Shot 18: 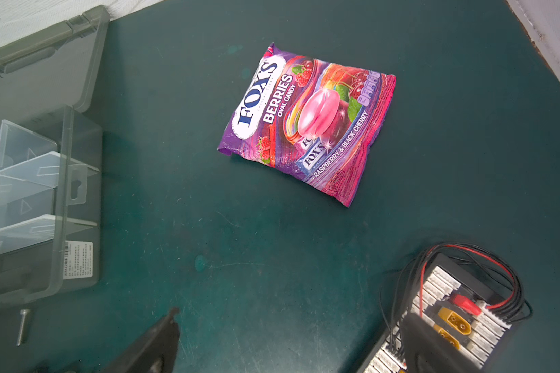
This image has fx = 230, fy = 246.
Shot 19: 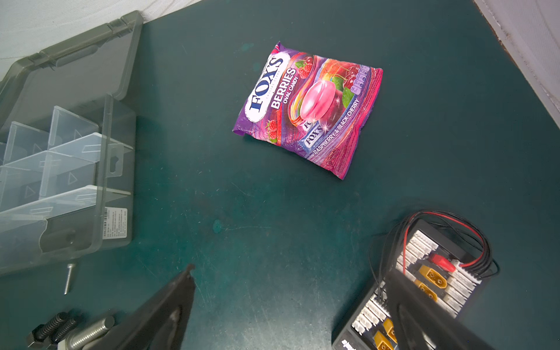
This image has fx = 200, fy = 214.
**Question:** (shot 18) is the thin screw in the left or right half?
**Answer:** left

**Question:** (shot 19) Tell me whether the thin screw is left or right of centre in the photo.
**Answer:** left

